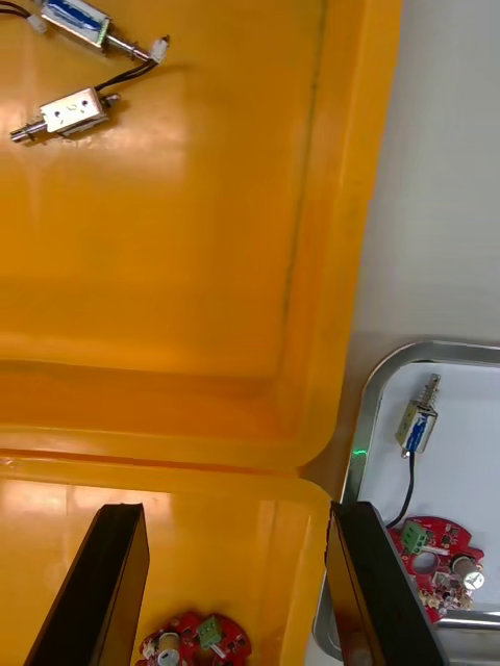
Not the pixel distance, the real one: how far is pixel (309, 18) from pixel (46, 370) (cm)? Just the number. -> 25.0
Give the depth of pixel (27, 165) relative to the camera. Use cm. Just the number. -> 22.6
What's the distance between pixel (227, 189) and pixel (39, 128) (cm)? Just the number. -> 10.4
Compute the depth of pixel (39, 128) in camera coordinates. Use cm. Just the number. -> 21.2
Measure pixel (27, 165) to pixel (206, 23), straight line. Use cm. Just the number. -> 12.3
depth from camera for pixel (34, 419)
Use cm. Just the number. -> 20.6
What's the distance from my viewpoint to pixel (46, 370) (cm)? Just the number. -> 25.5
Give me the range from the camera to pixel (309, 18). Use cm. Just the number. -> 21.0
